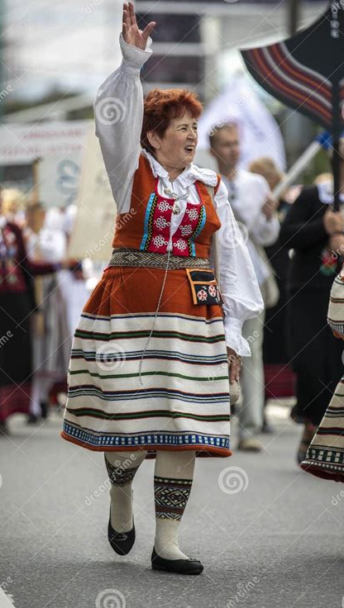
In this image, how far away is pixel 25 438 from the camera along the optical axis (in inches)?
432

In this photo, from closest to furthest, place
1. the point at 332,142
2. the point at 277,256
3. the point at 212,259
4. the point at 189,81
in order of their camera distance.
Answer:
the point at 212,259 < the point at 332,142 < the point at 277,256 < the point at 189,81

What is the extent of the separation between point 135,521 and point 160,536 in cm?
126

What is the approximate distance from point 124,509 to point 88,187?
686cm

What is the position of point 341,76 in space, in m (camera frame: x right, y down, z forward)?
(0.89, -1.19, 7.56)

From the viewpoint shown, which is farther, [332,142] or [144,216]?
[332,142]

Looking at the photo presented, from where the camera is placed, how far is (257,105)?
16518 millimetres

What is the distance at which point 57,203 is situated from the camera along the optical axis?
529 inches

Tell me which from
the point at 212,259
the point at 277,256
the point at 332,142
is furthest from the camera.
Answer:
the point at 277,256

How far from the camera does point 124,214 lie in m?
5.52

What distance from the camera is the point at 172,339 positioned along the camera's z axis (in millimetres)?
5426

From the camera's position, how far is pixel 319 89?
7.57 meters

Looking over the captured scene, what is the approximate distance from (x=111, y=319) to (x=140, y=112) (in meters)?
0.79

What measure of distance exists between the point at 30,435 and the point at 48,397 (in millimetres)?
1636

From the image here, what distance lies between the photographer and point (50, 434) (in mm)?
11343

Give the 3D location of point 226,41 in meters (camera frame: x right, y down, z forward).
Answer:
(2.23, -10.63, 58.70)

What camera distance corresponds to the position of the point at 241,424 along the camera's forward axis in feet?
33.8

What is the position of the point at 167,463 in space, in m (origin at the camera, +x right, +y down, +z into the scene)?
(-0.02, 0.60, 5.44)

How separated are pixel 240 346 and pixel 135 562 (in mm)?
931

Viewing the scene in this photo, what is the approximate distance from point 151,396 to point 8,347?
642cm

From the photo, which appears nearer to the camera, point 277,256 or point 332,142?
point 332,142

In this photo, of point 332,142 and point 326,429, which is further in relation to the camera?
point 332,142

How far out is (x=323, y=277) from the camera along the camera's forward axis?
28.5 ft
